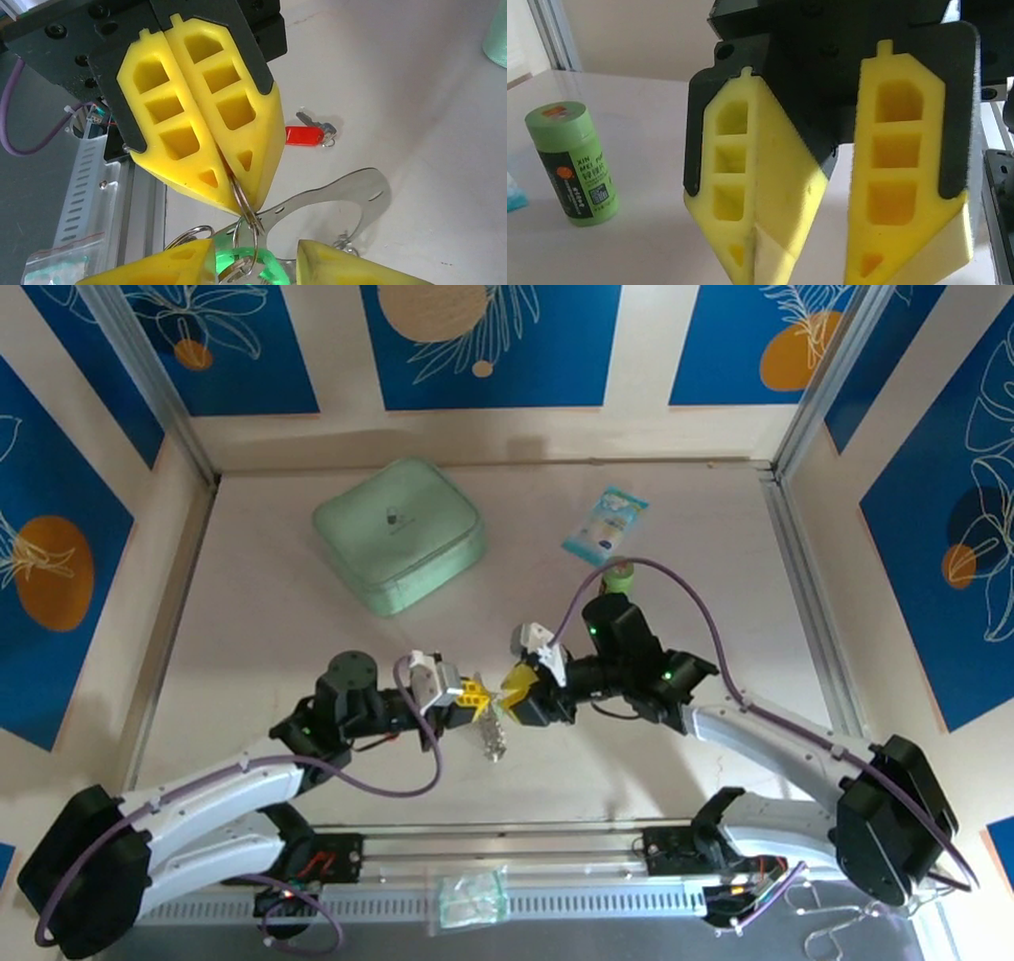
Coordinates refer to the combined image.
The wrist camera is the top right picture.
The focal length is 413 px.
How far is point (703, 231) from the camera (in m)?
0.115
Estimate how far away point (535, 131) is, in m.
0.330
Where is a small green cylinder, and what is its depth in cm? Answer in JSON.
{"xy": [575, 162], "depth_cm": 34.9}
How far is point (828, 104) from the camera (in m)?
0.148
